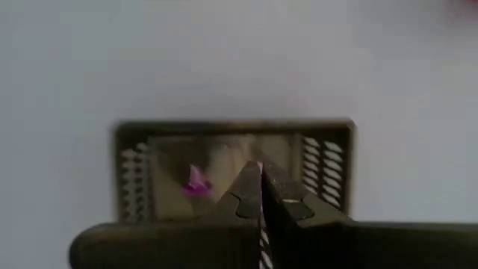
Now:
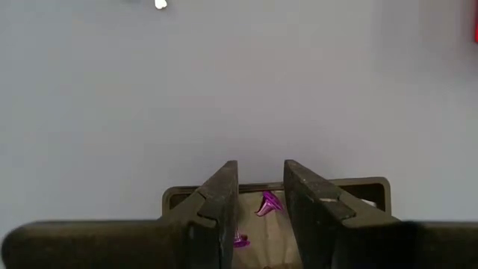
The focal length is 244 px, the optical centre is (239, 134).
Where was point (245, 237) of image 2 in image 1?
[208, 184]
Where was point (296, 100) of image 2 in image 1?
[267, 40]
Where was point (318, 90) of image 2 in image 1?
[292, 30]
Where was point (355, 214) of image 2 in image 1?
on the gripper
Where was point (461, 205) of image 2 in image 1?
[418, 155]
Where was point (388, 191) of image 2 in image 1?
[354, 132]
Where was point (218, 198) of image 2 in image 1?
on the gripper
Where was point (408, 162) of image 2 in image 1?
[375, 112]
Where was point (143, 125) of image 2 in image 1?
[92, 58]
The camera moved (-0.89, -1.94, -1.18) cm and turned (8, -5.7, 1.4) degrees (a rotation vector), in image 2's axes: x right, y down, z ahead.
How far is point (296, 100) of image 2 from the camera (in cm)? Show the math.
In image 1: (267, 40)
Lens distortion: small
Corrected for the turn = (267, 40) rotated by (-8, 5.7, -1.4) degrees = (288, 75)
Parallax in y = 75 - 100 = -25 px
Pixels from centre = 75 - 134 = -59 px
Depth = (focal length * move down - pixels from centre * move ahead) / parallax = (244 * (-1.94) - (-59) * (-1.18)) / (-25) = (-473.36 - 69.62) / (-25) = -542.98 / (-25) = 21.7 cm
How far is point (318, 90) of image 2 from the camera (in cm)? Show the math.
In image 1: (292, 30)
Lens distortion: small
Corrected for the turn = (292, 30) rotated by (-8, 5.7, -1.4) degrees = (313, 65)
Parallax in y = 65 - 90 = -25 px
Pixels from centre = 65 - 134 = -69 px
Depth = (focal length * move down - pixels from centre * move ahead) / parallax = (244 * (-1.94) - (-69) * (-1.18)) / (-25) = (-473.36 - 81.42) / (-25) = -554.78 / (-25) = 22.2 cm
